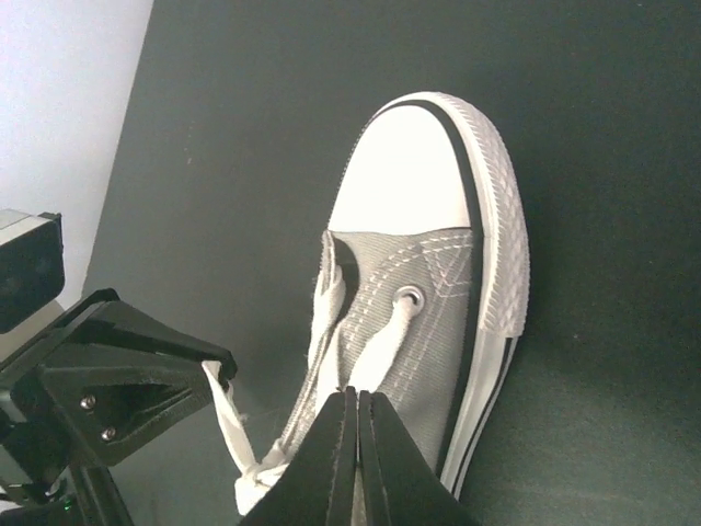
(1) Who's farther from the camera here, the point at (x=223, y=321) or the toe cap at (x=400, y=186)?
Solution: the point at (x=223, y=321)
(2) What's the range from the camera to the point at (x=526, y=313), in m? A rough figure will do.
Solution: approx. 0.15 metres
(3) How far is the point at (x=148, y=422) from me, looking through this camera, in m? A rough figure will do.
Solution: approx. 0.21 metres
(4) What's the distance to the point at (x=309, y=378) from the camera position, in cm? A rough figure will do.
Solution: approx. 14 centimetres
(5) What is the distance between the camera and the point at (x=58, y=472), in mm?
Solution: approx. 206 millimetres
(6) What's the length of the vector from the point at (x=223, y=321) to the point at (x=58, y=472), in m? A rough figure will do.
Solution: approx. 0.13 metres
